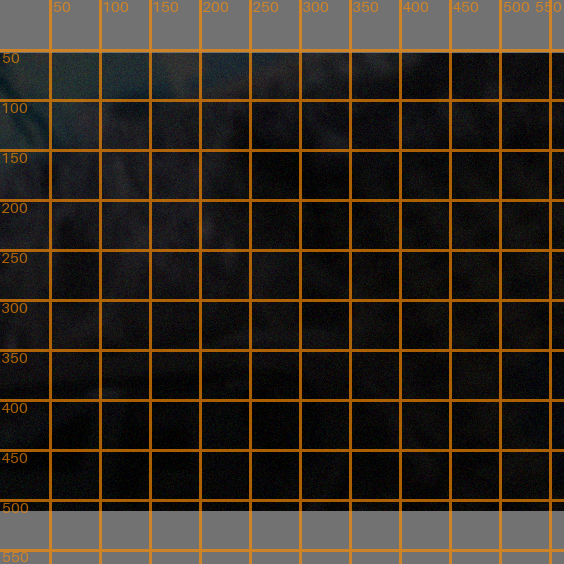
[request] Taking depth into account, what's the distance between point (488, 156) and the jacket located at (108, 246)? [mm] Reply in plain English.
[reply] It comes to 241 mm.
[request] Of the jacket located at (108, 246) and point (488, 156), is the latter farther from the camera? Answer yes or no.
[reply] No.
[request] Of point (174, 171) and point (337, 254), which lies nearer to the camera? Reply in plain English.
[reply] It looks like point (337, 254) is nearer.
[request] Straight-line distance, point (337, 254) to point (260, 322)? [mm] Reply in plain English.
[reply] I'd say 83 mm.
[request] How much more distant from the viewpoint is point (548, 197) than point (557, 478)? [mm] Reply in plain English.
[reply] My estimate is 108 mm.
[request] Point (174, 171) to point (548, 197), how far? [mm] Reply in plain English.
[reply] Looks like 219 mm.
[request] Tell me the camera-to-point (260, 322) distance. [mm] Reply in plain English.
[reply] The camera is 253 mm from point (260, 322).
